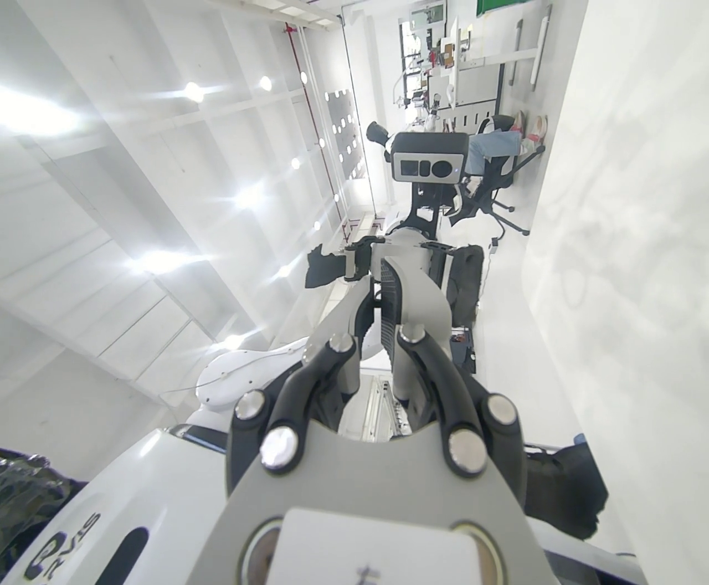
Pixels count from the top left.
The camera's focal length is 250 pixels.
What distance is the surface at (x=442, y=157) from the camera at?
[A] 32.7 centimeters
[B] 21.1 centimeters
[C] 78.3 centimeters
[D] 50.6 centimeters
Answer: [B] 21.1 centimeters
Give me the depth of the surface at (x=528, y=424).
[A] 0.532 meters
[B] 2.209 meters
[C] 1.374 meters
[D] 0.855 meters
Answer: [B] 2.209 meters
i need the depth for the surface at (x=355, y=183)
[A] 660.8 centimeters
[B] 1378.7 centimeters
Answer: [A] 660.8 centimeters
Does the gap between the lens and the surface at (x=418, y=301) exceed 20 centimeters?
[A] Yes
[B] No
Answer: [B] No
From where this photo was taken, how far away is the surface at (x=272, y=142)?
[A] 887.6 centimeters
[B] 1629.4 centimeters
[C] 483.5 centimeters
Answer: [C] 483.5 centimeters
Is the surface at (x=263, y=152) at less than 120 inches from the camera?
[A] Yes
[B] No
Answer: [B] No
